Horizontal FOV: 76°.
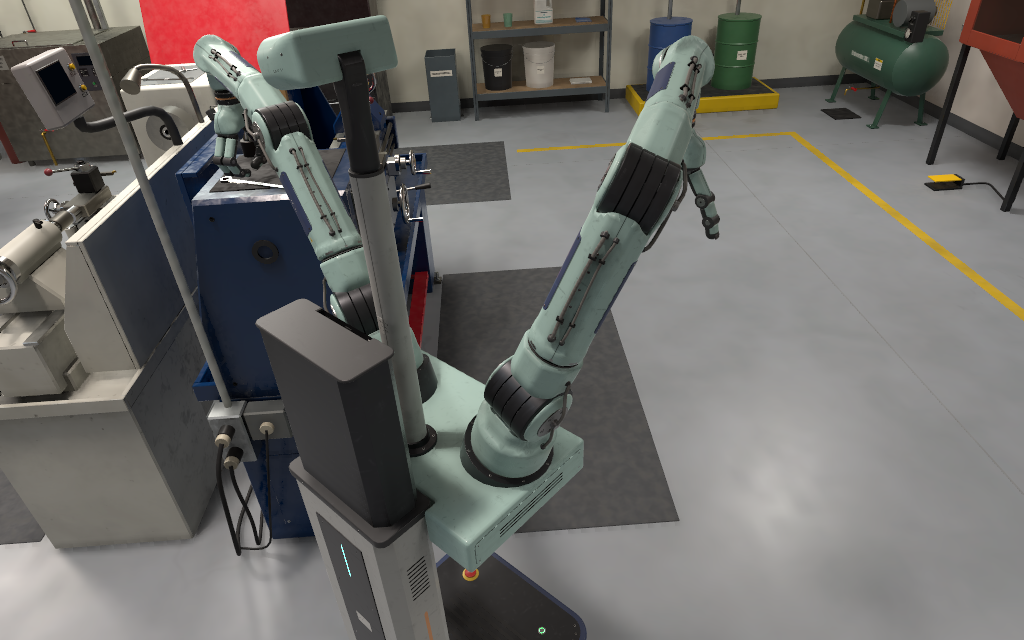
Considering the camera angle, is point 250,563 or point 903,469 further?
point 903,469

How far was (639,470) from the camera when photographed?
2.555 metres

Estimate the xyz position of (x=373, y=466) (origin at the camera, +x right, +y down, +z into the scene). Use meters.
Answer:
(-0.219, 0.231, 1.042)

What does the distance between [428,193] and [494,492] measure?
400.2 centimetres

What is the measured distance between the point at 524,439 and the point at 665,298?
262.0 centimetres

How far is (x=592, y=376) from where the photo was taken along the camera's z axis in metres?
3.046

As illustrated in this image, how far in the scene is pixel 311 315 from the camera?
1.081 meters

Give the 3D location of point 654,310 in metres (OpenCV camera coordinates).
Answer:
(0.753, -0.050, 3.486)

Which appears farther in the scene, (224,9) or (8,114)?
(8,114)

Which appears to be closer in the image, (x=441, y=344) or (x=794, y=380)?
(x=794, y=380)

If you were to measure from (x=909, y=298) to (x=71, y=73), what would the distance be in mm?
3840

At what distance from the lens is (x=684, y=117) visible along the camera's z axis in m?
0.924

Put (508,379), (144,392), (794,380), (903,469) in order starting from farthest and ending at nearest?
(794,380) > (903,469) > (144,392) > (508,379)

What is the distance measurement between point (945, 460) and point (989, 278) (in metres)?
1.606

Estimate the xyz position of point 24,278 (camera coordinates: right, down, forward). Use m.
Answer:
(-1.470, -0.125, 1.990)

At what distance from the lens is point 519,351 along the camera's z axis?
105.1cm

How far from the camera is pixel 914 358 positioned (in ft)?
10.006

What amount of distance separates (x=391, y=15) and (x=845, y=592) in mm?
5989

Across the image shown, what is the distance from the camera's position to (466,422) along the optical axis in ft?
4.367

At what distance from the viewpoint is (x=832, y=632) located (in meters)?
1.988

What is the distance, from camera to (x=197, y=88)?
3.052 meters

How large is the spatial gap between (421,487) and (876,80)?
19.601 feet

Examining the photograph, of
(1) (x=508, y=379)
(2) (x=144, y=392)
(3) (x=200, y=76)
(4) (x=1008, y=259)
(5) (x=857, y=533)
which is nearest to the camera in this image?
(1) (x=508, y=379)
